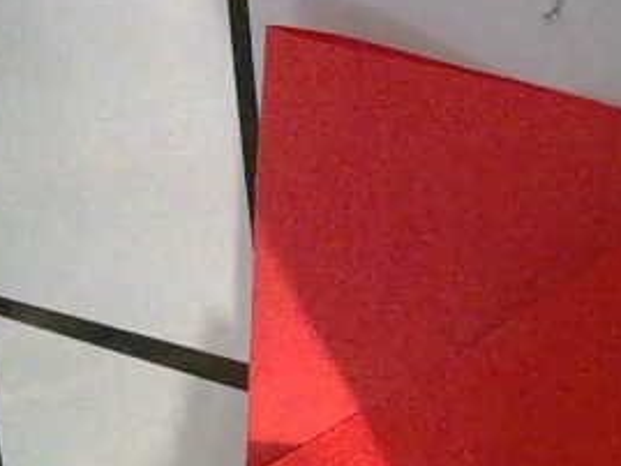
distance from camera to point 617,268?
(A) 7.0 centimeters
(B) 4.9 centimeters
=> A
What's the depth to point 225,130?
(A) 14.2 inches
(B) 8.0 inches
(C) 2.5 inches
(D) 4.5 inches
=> D
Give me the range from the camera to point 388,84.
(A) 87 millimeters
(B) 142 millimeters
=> A
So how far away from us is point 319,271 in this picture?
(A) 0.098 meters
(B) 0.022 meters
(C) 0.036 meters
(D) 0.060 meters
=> A
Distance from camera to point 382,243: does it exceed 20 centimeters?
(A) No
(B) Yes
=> A
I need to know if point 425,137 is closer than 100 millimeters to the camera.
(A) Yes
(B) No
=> A
